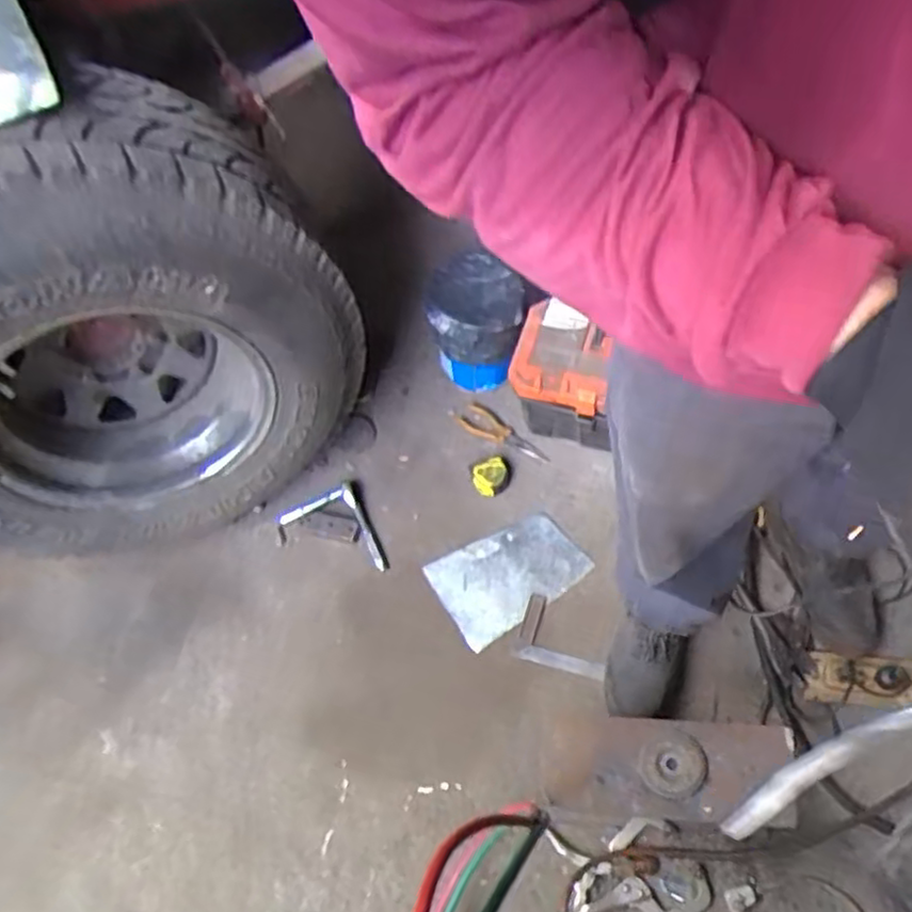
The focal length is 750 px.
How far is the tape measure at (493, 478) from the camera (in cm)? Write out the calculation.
Edge pixels: (490, 455), (490, 498)
True span ≈ 7.9 cm
Span in pixels = 498 − 455 = 43 px
Depth = focal length × true span ÷ span in pixels = 750 × 7.9 ÷ 43 = 137.8 cm
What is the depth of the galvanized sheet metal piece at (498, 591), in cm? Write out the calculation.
Edge pixels: (446, 612), (568, 535)
True span ≈ 26.1 cm
Span in pixels = √((568 − 446)² + (612 − 535)²) = 144 px
Depth = focal length × true span ÷ span in pixels = 750 × 26.1 ÷ 144 = 135.9 cm
